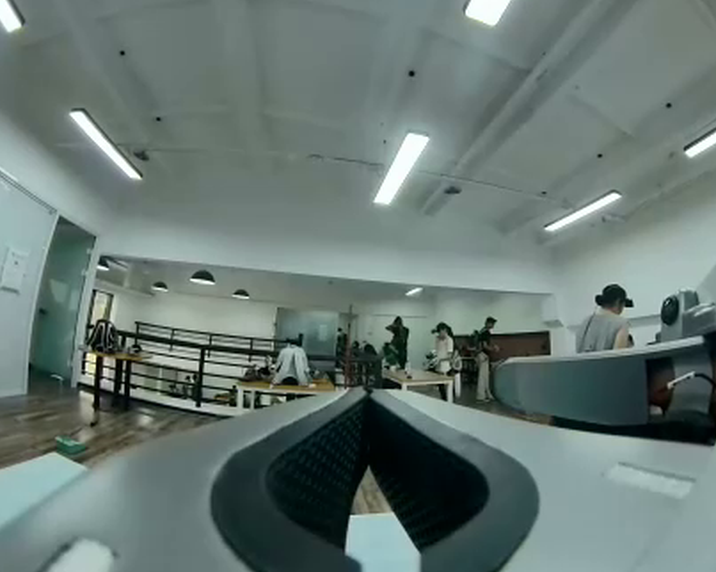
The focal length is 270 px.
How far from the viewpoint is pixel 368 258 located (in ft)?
13.897

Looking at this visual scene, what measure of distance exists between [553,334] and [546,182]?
10.808 feet

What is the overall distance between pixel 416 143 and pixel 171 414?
4.241 metres

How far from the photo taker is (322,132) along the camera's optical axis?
3020 millimetres

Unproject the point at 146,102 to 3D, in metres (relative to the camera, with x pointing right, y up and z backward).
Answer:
(-2.632, 2.177, -2.357)

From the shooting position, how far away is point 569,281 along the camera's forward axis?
14.721ft

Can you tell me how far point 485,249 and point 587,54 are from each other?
11.877 feet

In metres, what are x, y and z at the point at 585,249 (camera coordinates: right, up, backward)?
(4.277, 0.605, -4.081)

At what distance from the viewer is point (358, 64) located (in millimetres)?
2054

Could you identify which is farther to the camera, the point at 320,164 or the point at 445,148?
the point at 320,164

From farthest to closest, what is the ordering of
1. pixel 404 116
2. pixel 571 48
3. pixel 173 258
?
pixel 173 258, pixel 404 116, pixel 571 48

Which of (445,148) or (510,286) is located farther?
(510,286)

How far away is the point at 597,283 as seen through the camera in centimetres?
386.3

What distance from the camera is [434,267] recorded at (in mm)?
4417

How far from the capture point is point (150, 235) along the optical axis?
361.9 centimetres

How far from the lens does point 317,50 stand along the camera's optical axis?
1.913 metres

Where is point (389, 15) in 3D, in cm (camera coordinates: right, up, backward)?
(23.9, 217.1, -153.2)

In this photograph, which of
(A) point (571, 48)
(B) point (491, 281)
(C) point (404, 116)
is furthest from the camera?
(B) point (491, 281)

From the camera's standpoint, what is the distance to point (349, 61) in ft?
6.627

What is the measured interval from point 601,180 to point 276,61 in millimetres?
4506

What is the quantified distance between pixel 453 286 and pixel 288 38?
4128mm

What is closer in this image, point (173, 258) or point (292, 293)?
point (173, 258)

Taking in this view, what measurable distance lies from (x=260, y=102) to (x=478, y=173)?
116.44 inches
